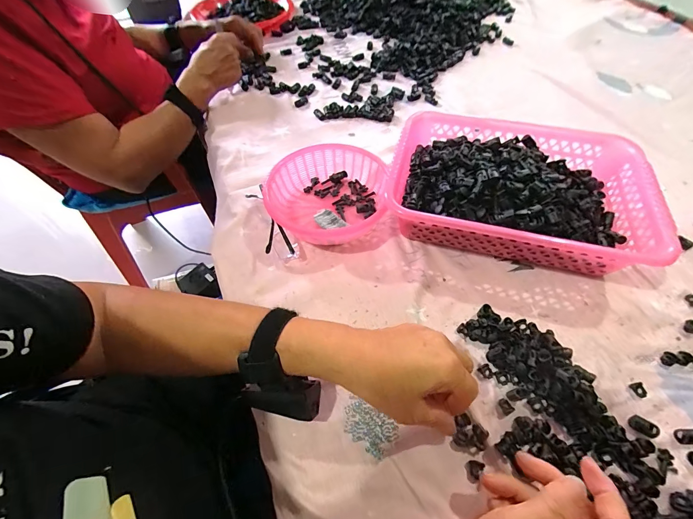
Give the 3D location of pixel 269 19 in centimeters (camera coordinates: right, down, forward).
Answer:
(-19.6, -61.0, 81.7)

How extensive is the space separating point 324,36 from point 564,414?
0.871 metres

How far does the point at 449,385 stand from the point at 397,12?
2.792 feet

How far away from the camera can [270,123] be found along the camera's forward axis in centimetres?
58.1

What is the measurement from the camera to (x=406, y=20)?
75.9 cm

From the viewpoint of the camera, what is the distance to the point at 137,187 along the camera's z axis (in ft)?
1.880

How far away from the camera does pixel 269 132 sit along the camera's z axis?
1.860 ft

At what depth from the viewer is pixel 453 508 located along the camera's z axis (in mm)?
271

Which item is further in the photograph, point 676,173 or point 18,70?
point 676,173

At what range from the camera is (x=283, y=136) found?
1.838 feet

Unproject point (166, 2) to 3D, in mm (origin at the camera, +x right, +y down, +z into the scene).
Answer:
(-1008, -1437, 1798)

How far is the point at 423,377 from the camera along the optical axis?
0.251 metres

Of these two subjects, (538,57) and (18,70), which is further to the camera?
(538,57)

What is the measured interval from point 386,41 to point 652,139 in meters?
0.567

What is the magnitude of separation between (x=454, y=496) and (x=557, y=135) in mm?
457

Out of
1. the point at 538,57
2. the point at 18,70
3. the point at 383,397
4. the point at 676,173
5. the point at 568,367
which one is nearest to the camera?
the point at 383,397

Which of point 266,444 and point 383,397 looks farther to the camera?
point 266,444

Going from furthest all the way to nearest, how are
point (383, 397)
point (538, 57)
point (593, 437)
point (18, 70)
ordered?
point (538, 57) → point (18, 70) → point (593, 437) → point (383, 397)

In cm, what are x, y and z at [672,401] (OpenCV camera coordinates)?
(31.9, 13.9, 31.4)

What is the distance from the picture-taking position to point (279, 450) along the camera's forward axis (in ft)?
0.979

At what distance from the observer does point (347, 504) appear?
0.884 ft

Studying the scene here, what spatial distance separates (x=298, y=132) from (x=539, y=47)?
2.051 feet

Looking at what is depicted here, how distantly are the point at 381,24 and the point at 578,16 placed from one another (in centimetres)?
50.9
